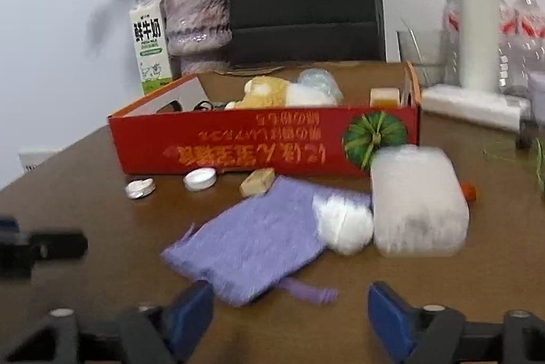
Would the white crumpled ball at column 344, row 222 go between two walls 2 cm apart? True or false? false
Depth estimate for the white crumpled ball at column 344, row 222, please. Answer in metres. 0.265 m
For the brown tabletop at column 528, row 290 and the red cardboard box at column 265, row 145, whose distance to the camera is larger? the red cardboard box
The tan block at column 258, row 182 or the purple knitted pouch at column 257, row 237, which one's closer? the purple knitted pouch
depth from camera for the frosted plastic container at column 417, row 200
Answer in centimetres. 25.1 cm
